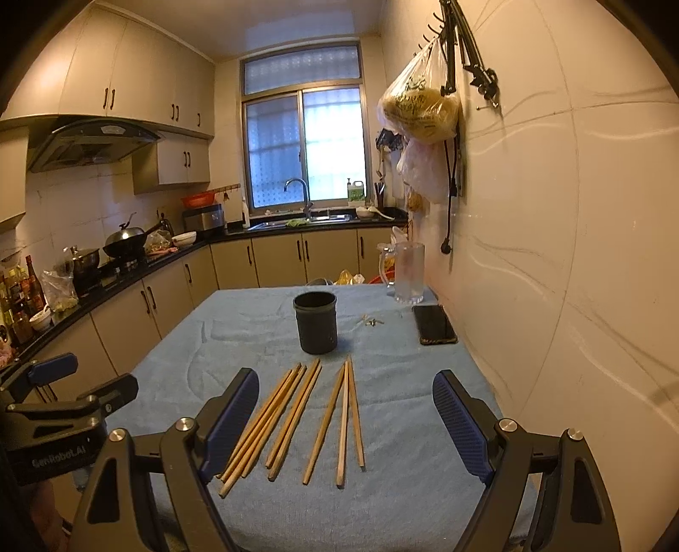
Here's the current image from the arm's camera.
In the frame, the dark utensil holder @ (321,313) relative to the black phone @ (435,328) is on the left.
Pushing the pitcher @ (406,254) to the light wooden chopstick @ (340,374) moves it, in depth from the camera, closer
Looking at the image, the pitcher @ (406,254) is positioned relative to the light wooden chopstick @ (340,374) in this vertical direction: up.
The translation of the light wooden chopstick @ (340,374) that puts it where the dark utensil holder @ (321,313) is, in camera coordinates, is 3.3 cm to the left, 10.2 cm up and 3.0 cm forward.
